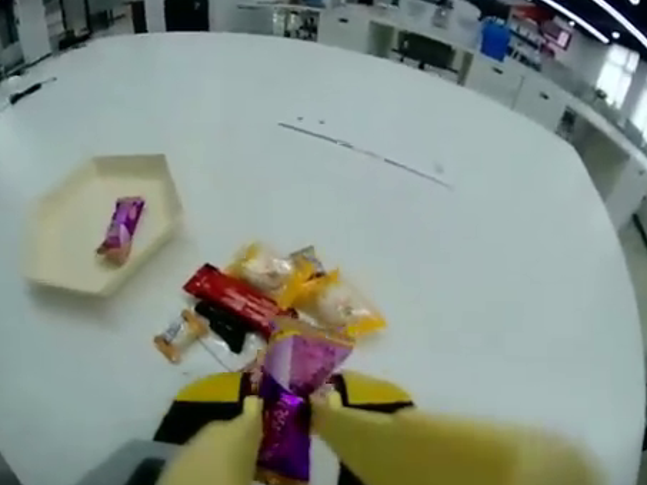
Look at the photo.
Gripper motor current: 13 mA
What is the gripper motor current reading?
The gripper motor current is 13 mA.
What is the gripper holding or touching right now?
A shiny purple wrapped snack
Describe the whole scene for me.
A wide-angle view looks across a large white table, with small wrapped snacks piled near the gripper and a cream hexagonal tray on the left holding one purple-wrapped piece. The gripper's yellow fingers are at the bottom with a purple packet between them. White cabinets and counters line the room in the background.
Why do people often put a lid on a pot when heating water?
A lid keeps heat in, so the water boils faster.
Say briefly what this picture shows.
A gripper with yellow fingers is at a white table with a pile of wrapped snacks and a cream hexagonal tray.
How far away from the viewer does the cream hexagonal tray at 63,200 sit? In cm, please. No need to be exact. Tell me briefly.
The cream hexagonal tray at 63,200 sits about 27 cm away.
